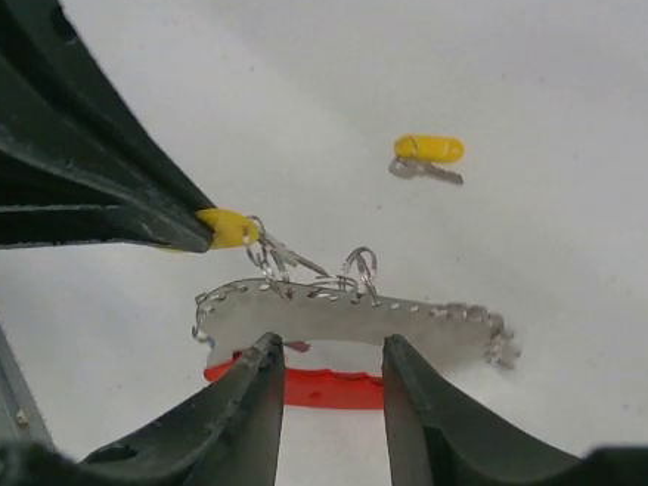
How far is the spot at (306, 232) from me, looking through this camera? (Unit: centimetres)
39.0
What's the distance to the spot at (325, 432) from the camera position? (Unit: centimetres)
31.0
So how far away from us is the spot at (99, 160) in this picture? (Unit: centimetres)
15.5
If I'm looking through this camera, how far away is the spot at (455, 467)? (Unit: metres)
0.067
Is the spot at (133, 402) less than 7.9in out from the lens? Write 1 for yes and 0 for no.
0
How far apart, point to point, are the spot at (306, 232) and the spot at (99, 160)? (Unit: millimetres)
240
